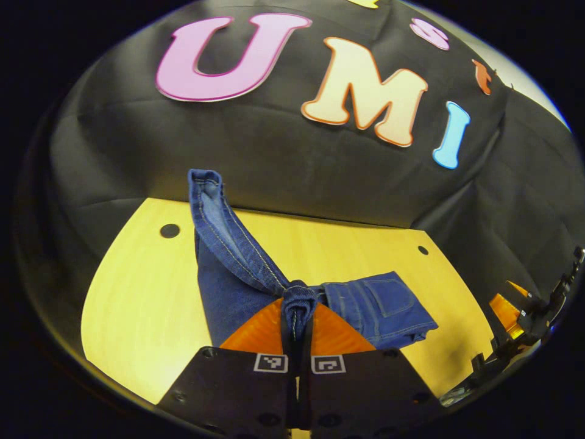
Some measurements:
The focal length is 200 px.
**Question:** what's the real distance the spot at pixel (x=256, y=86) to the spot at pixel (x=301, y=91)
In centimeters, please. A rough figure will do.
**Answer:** It's about 10 centimeters.

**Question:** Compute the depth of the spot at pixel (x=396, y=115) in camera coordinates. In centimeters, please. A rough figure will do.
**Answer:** The camera is 38 centimeters from the spot at pixel (x=396, y=115).

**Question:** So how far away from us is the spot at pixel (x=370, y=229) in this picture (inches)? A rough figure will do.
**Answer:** It's roughly 26 inches from the lens.

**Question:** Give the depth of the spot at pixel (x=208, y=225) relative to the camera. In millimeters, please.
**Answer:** Somewhere near 147 millimeters.

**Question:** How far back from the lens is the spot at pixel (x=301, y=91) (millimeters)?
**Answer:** It's 329 millimeters away.

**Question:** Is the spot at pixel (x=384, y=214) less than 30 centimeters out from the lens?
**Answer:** no

